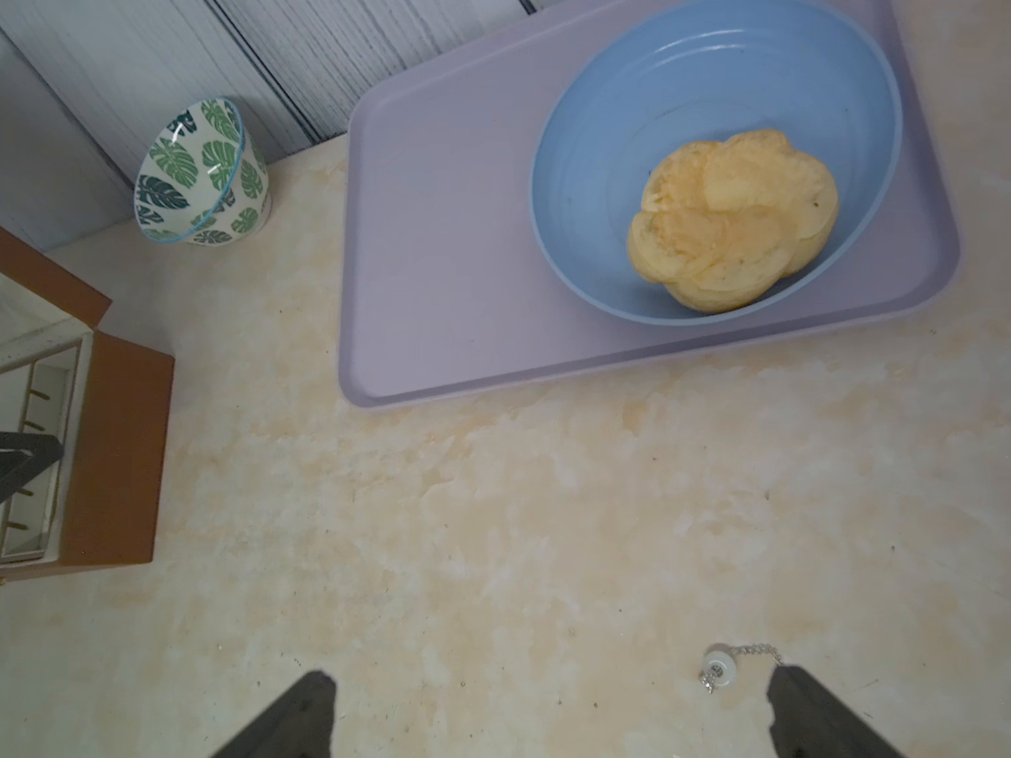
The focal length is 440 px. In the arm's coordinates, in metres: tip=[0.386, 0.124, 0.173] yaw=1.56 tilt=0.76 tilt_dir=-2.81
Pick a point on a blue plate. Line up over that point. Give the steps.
Blue plate: at (725, 67)
Where the gripper would land: (643, 596)
Gap right in the picture ≈ 0.068 m
Gap up in the picture ≈ 0.300 m
Picture right, in the arm's axes = (cos(yaw), sin(yaw)) = (cos(1.56), sin(1.56)) = (0.011, 1.000)
Picture up, in the arm's axes = (-sin(yaw), cos(yaw)) = (-1.000, 0.011)
Move = gap right × picture right + gap up × picture up = 0.068 × (0.011, 1.000) + 0.300 × (-1.000, 0.011) = (-0.299, 0.071) m
New position = tip + move = (0.386, 0.124) + (-0.299, 0.071) = (0.087, 0.195) m
Distance to move = √((-0.299)² + 0.071²) = 0.307 m
Lined up before moving (within 0.02 m)? 0.307 ≥ 0.02, so no
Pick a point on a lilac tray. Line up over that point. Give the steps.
Lilac tray: at (460, 316)
Where the gripper would land: (643, 596)
Gap right in the picture ≈ -0.119 m
Gap up in the picture ≈ 0.172 m
Picture right, in the arm's axes = (cos(yaw), sin(yaw)) = (cos(1.56), sin(1.56)) = (0.011, 1.000)
Picture up, in the arm's axes = (-sin(yaw), cos(yaw)) = (-1.000, 0.011)
Move = gap right × picture right + gap up × picture up = -0.119 × (0.011, 1.000) + 0.172 × (-1.000, 0.011) = (-0.173, -0.117) m
New position = tip + move = (0.386, 0.124) + (-0.173, -0.117) = (0.213, 0.007) m
Distance to move = √((-0.173)² + (-0.117)²) = 0.209 m
Lined up before moving (within 0.02 m)? 0.209 ≥ 0.02, so no
